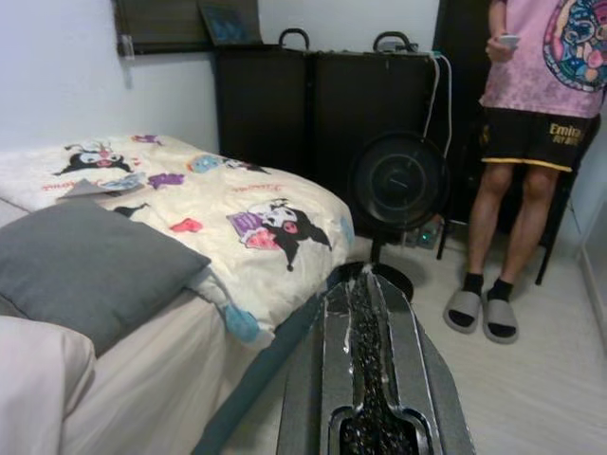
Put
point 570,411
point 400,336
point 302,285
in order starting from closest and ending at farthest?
point 400,336 < point 302,285 < point 570,411

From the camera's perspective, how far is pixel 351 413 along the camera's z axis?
0.07 meters

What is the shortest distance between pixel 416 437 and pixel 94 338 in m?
0.64

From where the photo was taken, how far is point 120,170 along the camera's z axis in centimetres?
117.0

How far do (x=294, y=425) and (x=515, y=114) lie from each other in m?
1.46

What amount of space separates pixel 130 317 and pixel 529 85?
1.34m

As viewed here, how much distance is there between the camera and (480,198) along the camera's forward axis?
4.427 feet

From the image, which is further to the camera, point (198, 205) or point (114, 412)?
point (198, 205)

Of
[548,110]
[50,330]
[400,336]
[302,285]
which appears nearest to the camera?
[400,336]

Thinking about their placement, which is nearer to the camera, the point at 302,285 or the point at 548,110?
the point at 302,285

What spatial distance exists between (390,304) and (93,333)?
62.2 cm

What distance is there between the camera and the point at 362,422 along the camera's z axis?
2.65 inches

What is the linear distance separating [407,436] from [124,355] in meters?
0.65

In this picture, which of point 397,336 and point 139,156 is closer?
point 397,336

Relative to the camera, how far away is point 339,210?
1.11 meters

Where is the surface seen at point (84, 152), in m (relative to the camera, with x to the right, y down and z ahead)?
(-0.702, -0.249, 1.227)

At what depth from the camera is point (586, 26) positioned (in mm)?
1173

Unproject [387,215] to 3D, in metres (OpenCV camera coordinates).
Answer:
(0.266, -0.046, 1.258)

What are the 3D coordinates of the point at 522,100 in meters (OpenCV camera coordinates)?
(0.714, -0.426, 1.263)

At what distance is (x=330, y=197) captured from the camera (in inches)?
44.83

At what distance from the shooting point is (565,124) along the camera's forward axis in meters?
1.24

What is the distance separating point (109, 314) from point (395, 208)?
2.995ft

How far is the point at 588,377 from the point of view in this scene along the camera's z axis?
3.708 feet
